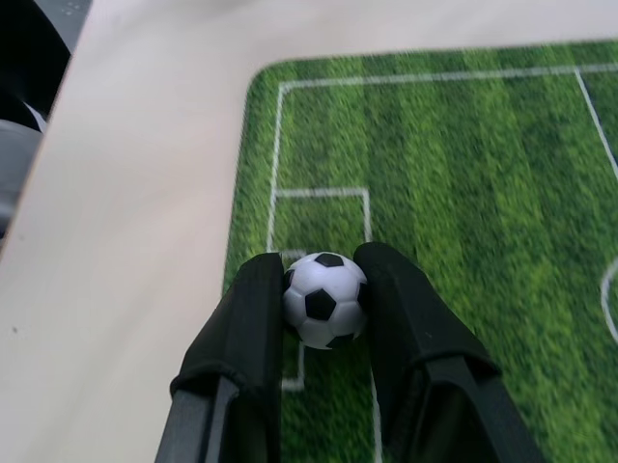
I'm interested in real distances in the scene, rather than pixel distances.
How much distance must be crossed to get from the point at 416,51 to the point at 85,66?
13.9 cm

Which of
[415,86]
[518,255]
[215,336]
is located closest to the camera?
[215,336]

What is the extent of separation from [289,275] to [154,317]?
0.173ft

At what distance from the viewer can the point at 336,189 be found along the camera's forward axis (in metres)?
0.12

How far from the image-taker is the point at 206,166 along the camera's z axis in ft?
0.45

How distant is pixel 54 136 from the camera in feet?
0.48

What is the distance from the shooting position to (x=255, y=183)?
12.8 cm

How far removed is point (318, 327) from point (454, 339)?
0.095 ft

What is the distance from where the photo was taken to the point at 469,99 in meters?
0.13

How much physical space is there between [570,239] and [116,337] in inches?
5.39

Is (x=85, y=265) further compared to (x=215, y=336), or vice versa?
(x=85, y=265)

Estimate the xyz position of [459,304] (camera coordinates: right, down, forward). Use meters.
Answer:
(0.043, 0.020, 0.105)

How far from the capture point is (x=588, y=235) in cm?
10.9

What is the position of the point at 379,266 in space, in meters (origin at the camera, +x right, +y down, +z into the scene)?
(0.017, 0.008, 0.084)

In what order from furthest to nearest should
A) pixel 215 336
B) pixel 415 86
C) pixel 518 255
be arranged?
pixel 415 86 > pixel 518 255 > pixel 215 336

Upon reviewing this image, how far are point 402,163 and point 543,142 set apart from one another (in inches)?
1.83

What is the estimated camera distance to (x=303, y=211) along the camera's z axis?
0.402 feet

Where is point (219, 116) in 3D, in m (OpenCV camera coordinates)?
(-0.032, -0.044, 0.145)

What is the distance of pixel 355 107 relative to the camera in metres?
0.14

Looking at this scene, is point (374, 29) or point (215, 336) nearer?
point (215, 336)

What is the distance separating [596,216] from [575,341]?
39mm

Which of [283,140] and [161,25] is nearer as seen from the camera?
[283,140]

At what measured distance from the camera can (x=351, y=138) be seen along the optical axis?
13.3cm
